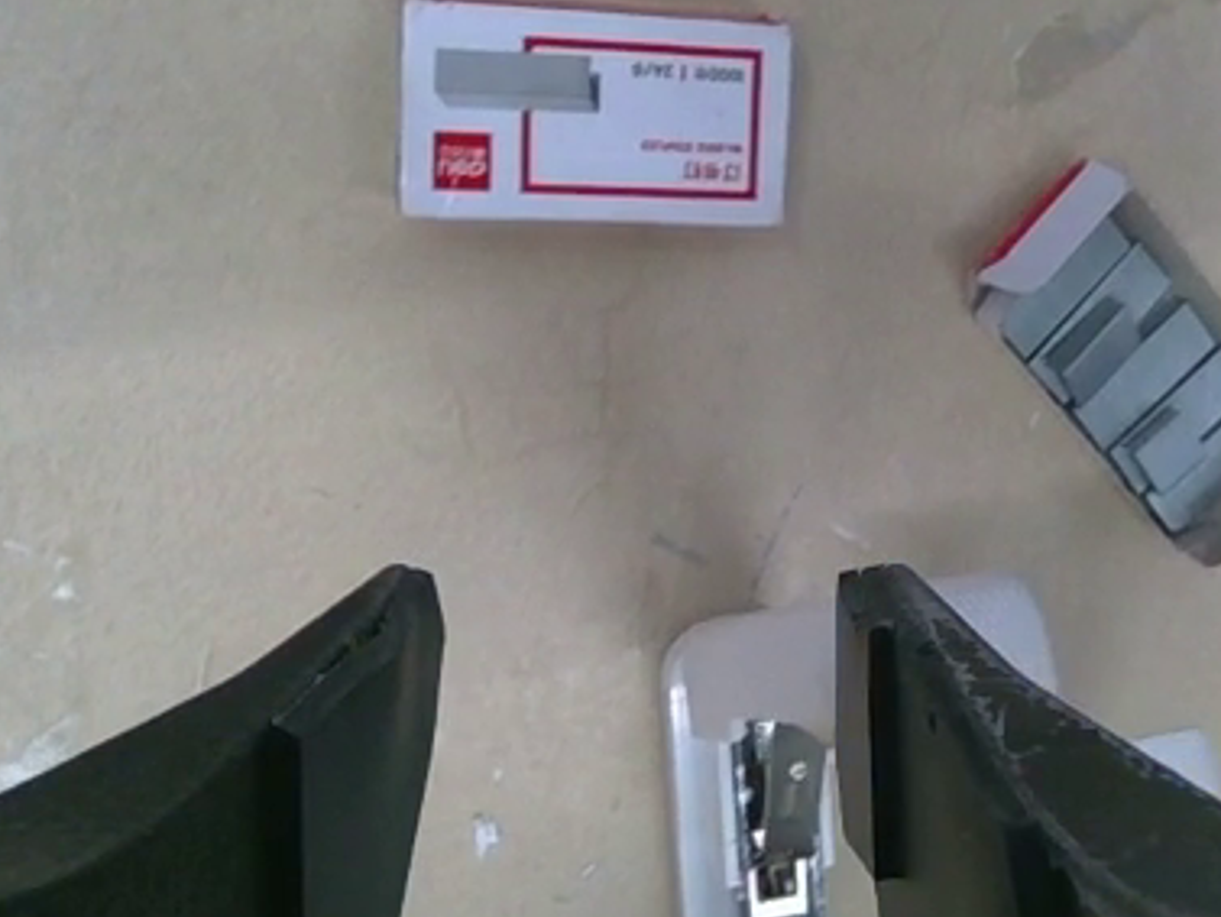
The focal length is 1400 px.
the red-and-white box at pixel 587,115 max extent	68 millimeters
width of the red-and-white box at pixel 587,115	36 millimeters
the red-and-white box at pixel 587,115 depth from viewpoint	242 millimeters
